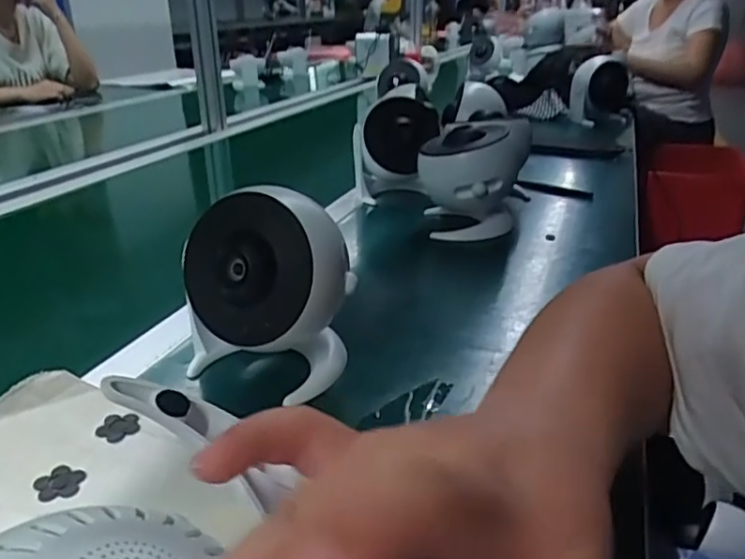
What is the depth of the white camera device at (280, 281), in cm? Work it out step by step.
Edge pixels: (282, 187), (282, 405)
Actual size ≈ 15.8 cm
Size in the image = 405 - 187 = 218 px
Focal length ≈ 620 px
Depth = focal length × actual size / size in the image = 620 × 15.8 / 218 = 44.9 cm
